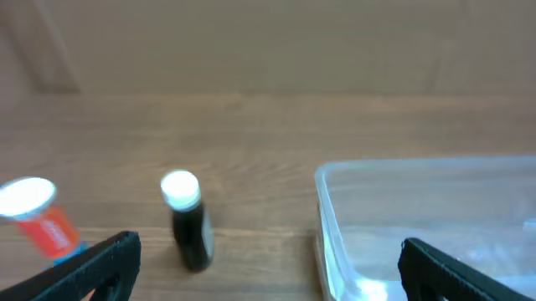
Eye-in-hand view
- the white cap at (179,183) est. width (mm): 31
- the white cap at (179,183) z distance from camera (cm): 24.2
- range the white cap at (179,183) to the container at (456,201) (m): 0.327
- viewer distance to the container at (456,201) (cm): 33.4
